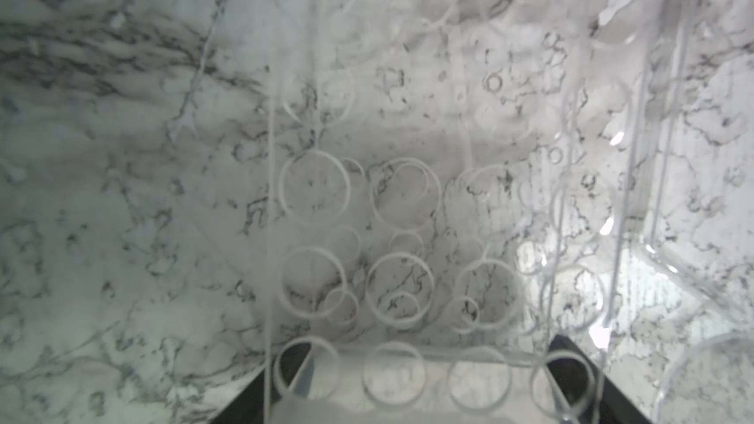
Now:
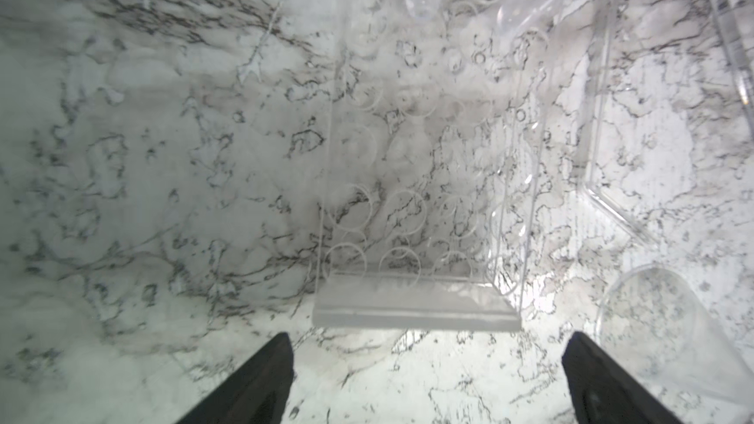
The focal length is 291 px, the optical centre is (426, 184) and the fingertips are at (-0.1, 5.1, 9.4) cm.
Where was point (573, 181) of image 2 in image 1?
[625, 237]
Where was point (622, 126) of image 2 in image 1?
[696, 159]
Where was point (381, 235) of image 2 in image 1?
[371, 321]
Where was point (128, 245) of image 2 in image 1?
[63, 350]
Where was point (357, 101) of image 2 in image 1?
[328, 154]
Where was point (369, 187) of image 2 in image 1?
[351, 265]
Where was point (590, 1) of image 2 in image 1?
out of view
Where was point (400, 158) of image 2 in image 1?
[390, 224]
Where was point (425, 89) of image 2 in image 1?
[419, 131]
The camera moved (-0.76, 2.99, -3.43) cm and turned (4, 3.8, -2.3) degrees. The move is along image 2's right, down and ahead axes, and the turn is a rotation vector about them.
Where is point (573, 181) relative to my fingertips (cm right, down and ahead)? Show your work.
In image 1: (625, 237)
Lens distortion: small
With the camera's turn undone = (625, 237) rotated by (-4, -3.8, 2.3) degrees = (598, 263)
Disparity in y = 263 − 181 = 82 px
Pixels from centre = 263 − 184 = 79 px
Depth = (focal length × move down − pixels from centre × move ahead) ÷ disparity = (291 × 2.99 − 79 × (-3.43)) ÷ 82 = (870.09 − (-270.97)) ÷ 82 = 1141.06 ÷ 82 = 13.9 cm
Right of the camera = (x − centre x) × depth ÷ focal length = (573 − 426) × 13.9 ÷ 291 = 7.0 cm
Down from the camera = (y − centre y) × depth ÷ focal length = (181 − 184) × 13.9 ÷ 291 = -0.1 cm
From the fingertips = (right, down, depth) − fingertips = (7.0, -0.1, 13.9) − (-0.1, 5.1, 9.4) = (7.1, -5.2, 4.5) cm
Between the fingers? no
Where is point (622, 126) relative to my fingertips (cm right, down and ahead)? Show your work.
In image 1: (696, 159)
Lens distortion: small
With the camera's turn undone = (696, 159) rotated by (-4, -3.8, 2.3) degrees = (662, 190)
Disparity in y = 190 − 126 = 64 px
Pixels from centre = 190 − 184 = 6 px
Depth = (focal length × move down − pixels from centre × move ahead) ÷ disparity = (291 × 2.99 − 6 × (-3.43)) ÷ 64 = (870.09 − (-20.58)) ÷ 64 = 890.67 ÷ 64 = 13.9 cm
Right of the camera ≈ 9.3 cm
Down from the camera ≈ -2.6 cm
From the fingertips = (right, down, depth) − fingertips = (9.3, -2.6, 13.9) − (-0.1, 5.1, 9.4) = (9.4, -7.7, 4.5) cm
Between the fingers? no
